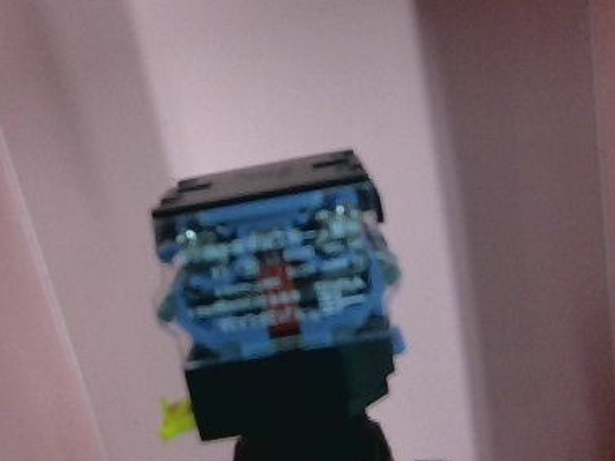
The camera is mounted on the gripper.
Straight-line distance, the surface at column 554, row 296 to the surface at column 533, row 286? (Unit: mm) Answer in JSON.
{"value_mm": 10}

Is the gap between the camera and the surface at column 425, row 185 smaller than 200 mm? Answer in JSON.
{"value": false}

For this image, determine the depth of the surface at column 151, row 91. (Unit: mm) Answer in JSON.
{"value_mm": 274}

how far is the surface at column 28, row 151 from the surface at column 77, row 377 in real life
(Unit: mm) Answer in JSON.
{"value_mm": 94}

